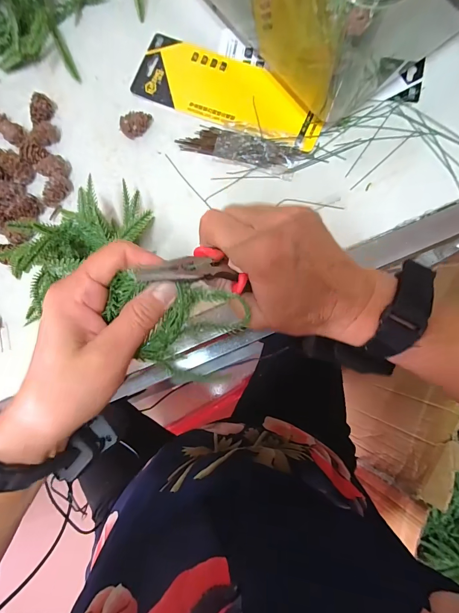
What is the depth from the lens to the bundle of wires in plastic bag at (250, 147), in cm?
34.5
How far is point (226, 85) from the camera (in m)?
0.353
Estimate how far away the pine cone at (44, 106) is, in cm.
37.6
